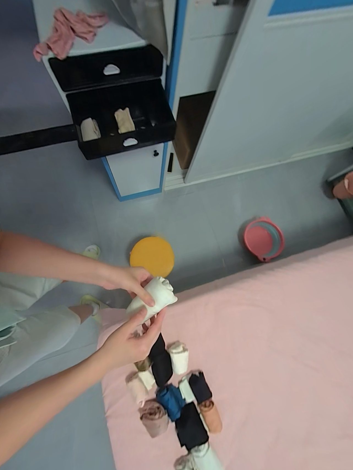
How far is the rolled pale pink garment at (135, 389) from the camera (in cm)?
56.2
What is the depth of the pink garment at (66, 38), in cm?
47.9
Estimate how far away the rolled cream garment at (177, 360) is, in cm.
59.7
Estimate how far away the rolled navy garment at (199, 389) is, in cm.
58.2
